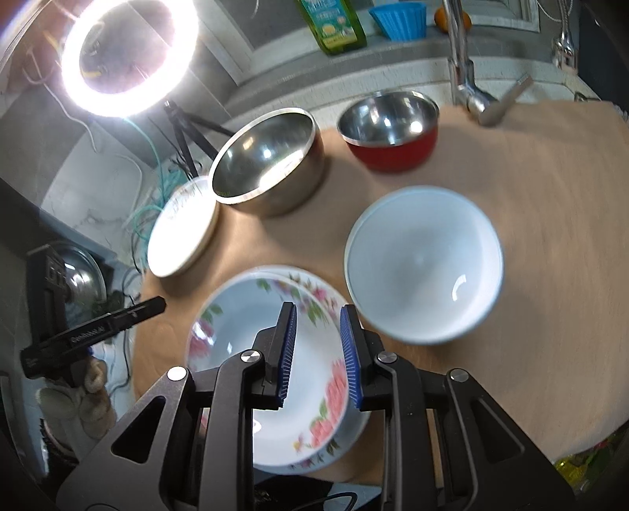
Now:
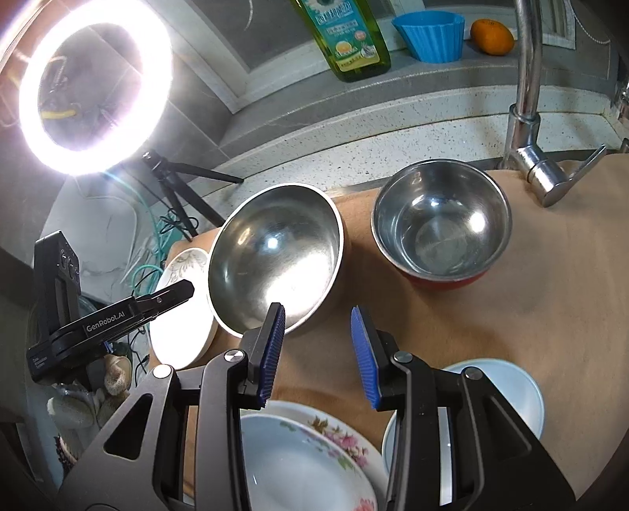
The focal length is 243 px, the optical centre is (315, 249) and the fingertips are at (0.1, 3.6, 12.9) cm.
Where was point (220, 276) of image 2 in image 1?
[225, 167]
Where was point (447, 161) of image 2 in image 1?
[395, 93]
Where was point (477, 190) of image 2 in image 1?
[417, 109]
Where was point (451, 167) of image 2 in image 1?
[398, 95]
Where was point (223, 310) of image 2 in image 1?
[226, 189]
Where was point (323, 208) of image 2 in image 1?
[305, 129]
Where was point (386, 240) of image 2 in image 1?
[351, 134]
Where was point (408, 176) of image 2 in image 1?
[366, 102]
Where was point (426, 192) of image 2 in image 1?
[381, 115]
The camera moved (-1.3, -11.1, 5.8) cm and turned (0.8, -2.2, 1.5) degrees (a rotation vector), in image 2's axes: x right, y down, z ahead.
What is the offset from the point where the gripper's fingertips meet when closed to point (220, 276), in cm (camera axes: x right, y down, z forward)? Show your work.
Same point in image 1: (225, 167)
Lens distortion: too large to triangulate
Depth ~ 22.8 cm
Right of the camera ~ -9.4 cm
Down from the camera ~ 2.7 cm
Offset = (right, down, depth) - fingertips = (-9.4, 2.7, 22.8) - (0.1, 3.6, 12.9) = (-9.5, -0.9, 9.9) cm
Would the fingertips close on that exact spot? no
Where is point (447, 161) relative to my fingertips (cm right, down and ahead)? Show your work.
Same point in image 1: (395, 93)
Lens distortion: too large to triangulate
Depth ~ 17.3 cm
Right of the camera ~ 11.1 cm
Down from the camera ~ -7.4 cm
Offset = (right, down, depth) - fingertips = (11.1, -7.4, 17.3) - (0.1, 3.6, 12.9) = (11.0, -11.0, 4.4) cm
Would the fingertips close on that exact spot? no
